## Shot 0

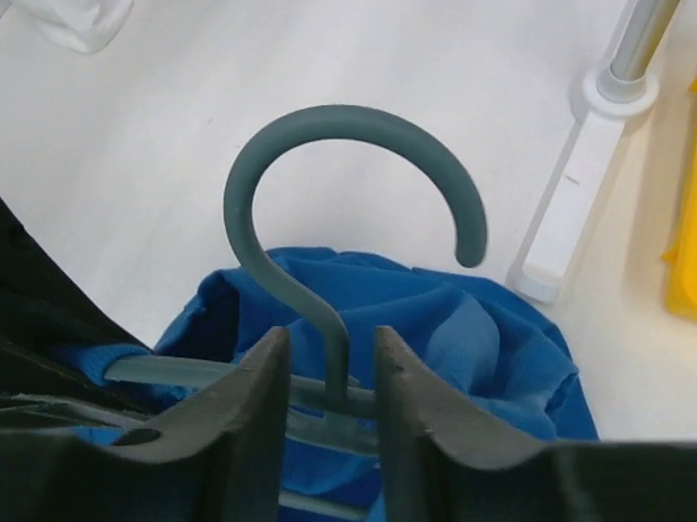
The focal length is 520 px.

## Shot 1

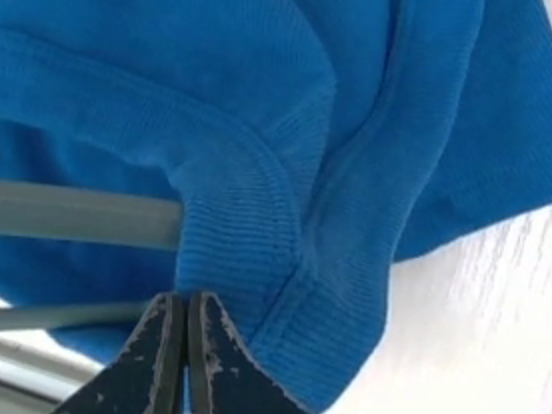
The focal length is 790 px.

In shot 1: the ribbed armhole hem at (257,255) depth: 17.0 centimetres
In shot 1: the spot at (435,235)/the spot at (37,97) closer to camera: the spot at (37,97)
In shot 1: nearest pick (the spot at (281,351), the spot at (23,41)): the spot at (281,351)
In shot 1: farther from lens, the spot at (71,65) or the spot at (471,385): the spot at (471,385)
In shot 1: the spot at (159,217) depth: 16.2 centimetres
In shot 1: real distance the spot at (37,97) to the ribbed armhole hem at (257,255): 7.8 centimetres
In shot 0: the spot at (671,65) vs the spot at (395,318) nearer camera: the spot at (395,318)
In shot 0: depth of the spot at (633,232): 38.5 centimetres
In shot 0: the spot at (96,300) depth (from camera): 42.1 centimetres
